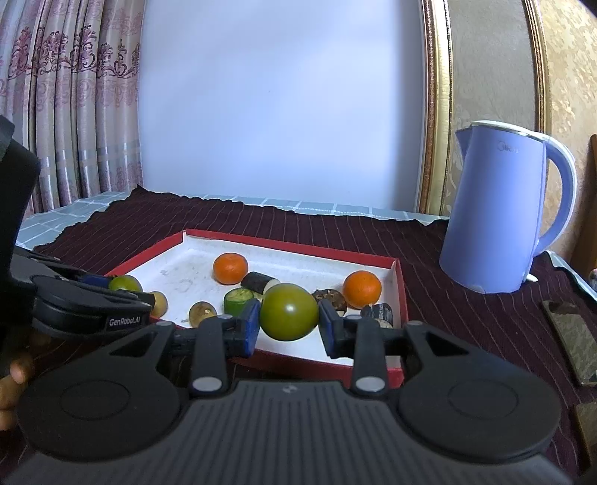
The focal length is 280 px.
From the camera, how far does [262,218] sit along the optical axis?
57.5 cm

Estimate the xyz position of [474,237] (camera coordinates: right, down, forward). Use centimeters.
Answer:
(24.8, 0.1, 31.5)

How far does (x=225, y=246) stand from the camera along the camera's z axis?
1.307 feet

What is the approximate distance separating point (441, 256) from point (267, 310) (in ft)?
1.21

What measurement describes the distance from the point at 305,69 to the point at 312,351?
87.4 cm

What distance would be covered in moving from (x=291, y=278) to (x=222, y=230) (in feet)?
0.71

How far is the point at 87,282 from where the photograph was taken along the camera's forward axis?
0.584 ft

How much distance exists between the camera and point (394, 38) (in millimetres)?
666

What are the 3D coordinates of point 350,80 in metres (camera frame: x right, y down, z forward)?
(0.192, -0.501, 0.770)

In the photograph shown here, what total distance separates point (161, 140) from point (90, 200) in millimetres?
483

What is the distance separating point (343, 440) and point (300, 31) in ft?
3.37

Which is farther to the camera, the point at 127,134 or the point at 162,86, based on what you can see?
the point at 127,134

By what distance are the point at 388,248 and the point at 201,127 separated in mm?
895

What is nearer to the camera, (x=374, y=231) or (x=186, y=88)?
(x=374, y=231)

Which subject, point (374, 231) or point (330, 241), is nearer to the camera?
point (330, 241)

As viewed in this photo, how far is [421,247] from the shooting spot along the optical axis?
451mm

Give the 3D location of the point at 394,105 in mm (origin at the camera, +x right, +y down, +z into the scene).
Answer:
(326, -409, 751)

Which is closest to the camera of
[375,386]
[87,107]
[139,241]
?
[375,386]

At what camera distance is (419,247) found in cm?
45.1

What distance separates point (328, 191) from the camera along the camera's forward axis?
0.93 meters

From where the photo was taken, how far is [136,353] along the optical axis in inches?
2.79

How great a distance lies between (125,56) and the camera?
0.96 m

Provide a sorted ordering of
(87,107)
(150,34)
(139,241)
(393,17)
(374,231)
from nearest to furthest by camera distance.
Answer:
(139,241), (374,231), (393,17), (87,107), (150,34)
